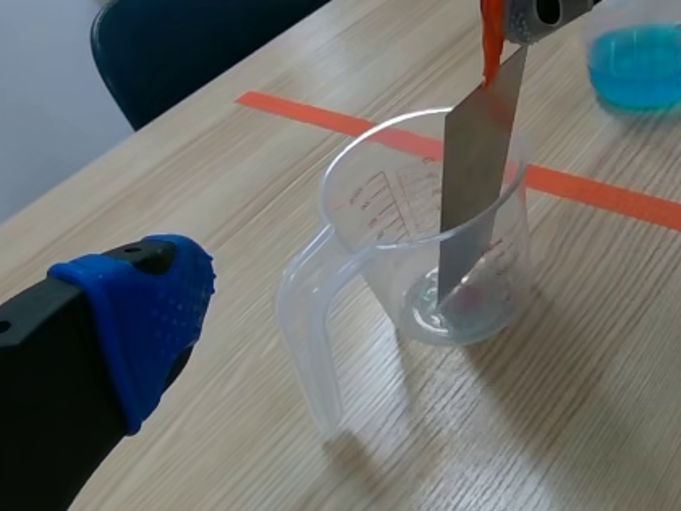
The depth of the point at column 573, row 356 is 28.3 cm.
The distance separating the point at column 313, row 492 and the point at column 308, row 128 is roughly 30.6 cm.
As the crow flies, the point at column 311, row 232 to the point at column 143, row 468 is 16.8 cm.
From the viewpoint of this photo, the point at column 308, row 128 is 50.9 cm away.
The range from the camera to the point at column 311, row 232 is 41.4 cm.
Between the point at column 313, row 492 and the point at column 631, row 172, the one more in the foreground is the point at column 313, row 492.
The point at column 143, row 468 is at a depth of 32.4 cm.
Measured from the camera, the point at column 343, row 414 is 30.3 cm away.
